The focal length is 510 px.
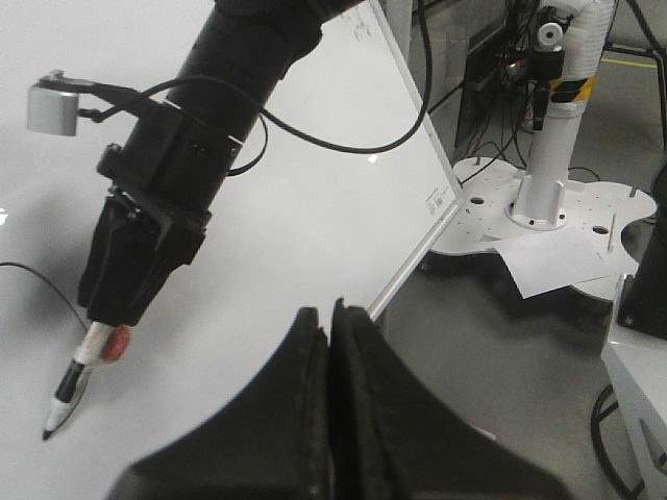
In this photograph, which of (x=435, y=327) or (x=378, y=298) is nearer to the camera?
(x=378, y=298)

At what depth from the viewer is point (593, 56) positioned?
1.576m

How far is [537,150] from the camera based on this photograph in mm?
1824

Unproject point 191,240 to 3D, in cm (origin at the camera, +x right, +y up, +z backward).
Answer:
(-8.0, -0.7, -28.5)

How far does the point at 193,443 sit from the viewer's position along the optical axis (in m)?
0.063

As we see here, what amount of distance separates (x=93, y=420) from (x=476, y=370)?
1344 mm

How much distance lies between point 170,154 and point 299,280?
0.865ft

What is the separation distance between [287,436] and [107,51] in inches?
17.03

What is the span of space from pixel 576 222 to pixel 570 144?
0.323m

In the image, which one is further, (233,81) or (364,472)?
(233,81)

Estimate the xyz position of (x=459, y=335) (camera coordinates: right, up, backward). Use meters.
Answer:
(0.403, -0.353, -1.657)

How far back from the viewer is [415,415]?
74mm

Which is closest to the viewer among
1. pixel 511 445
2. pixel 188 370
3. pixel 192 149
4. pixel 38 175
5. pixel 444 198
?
pixel 192 149

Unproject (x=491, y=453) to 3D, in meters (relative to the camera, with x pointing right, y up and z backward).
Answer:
(0.019, -0.028, -0.063)

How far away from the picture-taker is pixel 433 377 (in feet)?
4.960

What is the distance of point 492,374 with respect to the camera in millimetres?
1521

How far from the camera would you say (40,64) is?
1.247 feet

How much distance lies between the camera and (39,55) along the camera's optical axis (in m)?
0.380

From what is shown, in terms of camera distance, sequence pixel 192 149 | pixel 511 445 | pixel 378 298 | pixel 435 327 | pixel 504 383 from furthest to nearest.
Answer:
pixel 435 327, pixel 504 383, pixel 511 445, pixel 378 298, pixel 192 149

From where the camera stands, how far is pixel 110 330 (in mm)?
334

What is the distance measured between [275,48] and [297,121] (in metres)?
0.251

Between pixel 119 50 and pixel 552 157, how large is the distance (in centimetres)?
167.0
